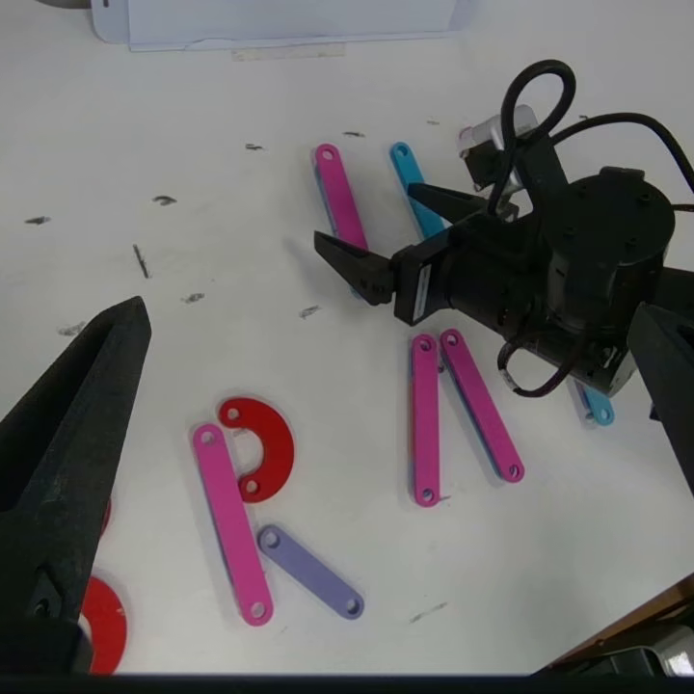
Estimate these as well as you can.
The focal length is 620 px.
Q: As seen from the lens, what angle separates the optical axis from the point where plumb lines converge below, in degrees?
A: 26
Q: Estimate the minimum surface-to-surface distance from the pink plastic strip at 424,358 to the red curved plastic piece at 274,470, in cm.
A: 9.2
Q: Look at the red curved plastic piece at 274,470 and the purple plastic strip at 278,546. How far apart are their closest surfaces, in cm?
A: 1.7
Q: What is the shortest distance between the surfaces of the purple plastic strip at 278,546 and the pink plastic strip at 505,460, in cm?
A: 14.3
